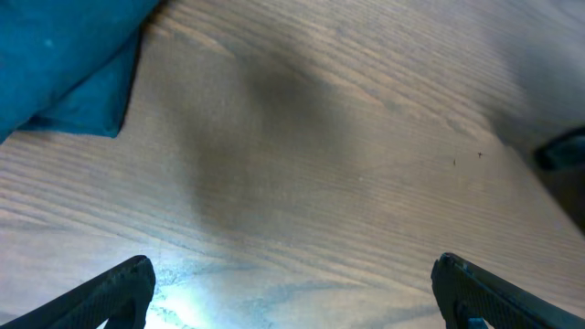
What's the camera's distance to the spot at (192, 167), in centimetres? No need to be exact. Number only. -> 26
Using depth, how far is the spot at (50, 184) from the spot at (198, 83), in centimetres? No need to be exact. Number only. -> 14
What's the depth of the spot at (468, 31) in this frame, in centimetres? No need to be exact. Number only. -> 37
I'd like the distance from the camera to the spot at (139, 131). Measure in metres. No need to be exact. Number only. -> 0.25
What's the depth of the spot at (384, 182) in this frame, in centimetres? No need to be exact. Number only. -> 30
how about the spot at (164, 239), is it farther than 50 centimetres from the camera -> No
